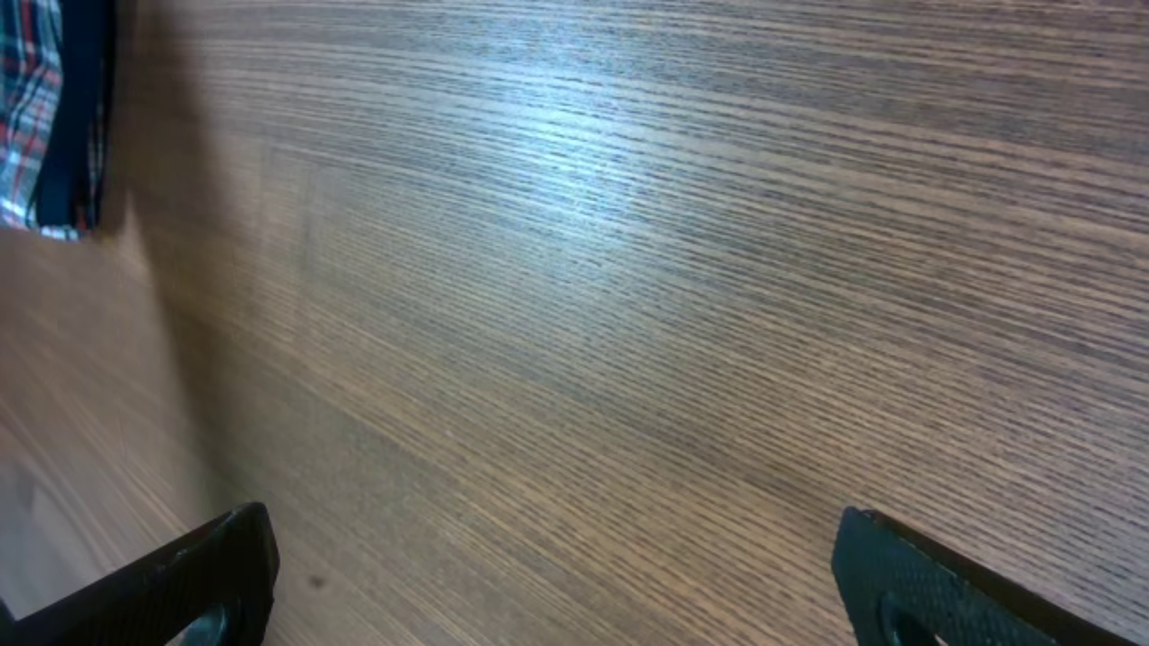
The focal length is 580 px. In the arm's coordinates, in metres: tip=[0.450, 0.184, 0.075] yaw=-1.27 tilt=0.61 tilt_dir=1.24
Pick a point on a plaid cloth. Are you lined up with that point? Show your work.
Plaid cloth: pixel (42, 52)
Spot straight below the gripper: (714, 422)
Error right in the picture ≈ -0.394 m
Error up in the picture ≈ 0.167 m
Picture right, in the arm's axes = (cos(yaw), sin(yaw)) = (cos(-1.27), sin(-1.27)) = (0.296, -0.955)
Picture up, in the arm's axes = (-sin(yaw), cos(yaw)) = (0.955, 0.296)
Move = error right × picture right + error up × picture up = -0.394 × (0.296, -0.955) + 0.167 × (0.955, 0.296) = (0.043, 0.426) m
New position = tip + move = (0.450, 0.184) + (0.043, 0.426) = (0.493, 0.610) m
Length of the move = √(0.043² + 0.426²) = 0.428 m
Lined up (within 0.02 m)? 0.428 ≥ 0.02, so no
